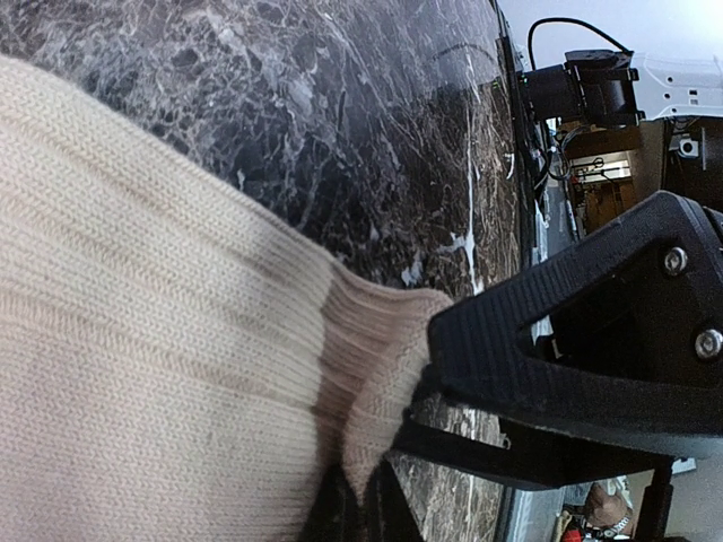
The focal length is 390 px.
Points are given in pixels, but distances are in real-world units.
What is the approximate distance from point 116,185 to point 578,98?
450 mm

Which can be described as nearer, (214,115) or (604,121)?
(214,115)

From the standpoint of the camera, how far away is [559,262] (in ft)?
0.239

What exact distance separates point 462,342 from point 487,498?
213 millimetres

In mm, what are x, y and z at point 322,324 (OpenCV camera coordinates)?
(-8, 14, 105)

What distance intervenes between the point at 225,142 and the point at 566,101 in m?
0.422

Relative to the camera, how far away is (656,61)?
271 millimetres

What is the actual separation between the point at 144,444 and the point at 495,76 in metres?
0.396

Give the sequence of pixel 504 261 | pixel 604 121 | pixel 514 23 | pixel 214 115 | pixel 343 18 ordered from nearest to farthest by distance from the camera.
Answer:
pixel 214 115 → pixel 343 18 → pixel 504 261 → pixel 604 121 → pixel 514 23

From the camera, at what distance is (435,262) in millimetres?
168

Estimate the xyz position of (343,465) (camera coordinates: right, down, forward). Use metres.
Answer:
(-0.002, 0.047, 0.086)

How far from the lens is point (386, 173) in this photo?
141mm

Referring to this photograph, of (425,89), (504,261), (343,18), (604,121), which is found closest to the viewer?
(343,18)

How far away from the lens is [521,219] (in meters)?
0.326

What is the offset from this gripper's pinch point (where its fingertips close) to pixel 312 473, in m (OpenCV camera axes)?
(-0.013, -0.001, 0.001)

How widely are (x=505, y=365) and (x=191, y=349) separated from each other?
6.1 centimetres

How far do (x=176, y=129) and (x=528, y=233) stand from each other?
0.343 meters

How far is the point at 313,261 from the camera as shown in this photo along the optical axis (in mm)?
104

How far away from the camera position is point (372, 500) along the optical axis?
0.073 meters

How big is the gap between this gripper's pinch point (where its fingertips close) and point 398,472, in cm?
4.7

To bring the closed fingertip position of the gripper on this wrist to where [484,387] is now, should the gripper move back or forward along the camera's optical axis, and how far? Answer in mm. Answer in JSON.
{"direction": "back", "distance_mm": 30}

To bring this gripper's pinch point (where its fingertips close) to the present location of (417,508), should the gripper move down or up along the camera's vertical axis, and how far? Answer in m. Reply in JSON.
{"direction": "down", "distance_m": 0.046}

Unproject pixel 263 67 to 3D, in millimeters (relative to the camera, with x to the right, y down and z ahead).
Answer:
(-24, -57, 96)

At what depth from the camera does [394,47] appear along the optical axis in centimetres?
16.0

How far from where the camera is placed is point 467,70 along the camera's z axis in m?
0.251

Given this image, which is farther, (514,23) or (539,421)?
(514,23)

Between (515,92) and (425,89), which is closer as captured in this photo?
(425,89)
